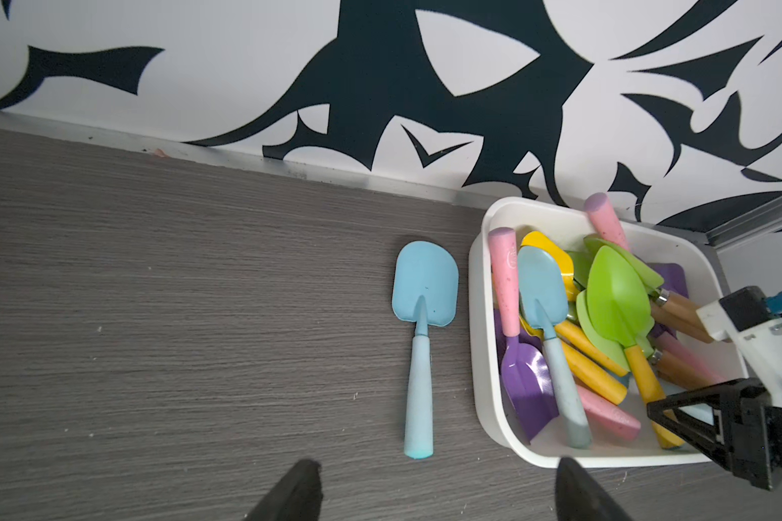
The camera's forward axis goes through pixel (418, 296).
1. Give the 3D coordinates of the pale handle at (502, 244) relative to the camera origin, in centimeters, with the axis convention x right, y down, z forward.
(6.9, -3.9, 32.0)
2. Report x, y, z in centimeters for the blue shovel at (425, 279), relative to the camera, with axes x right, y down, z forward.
(-0.4, -0.9, 36.7)
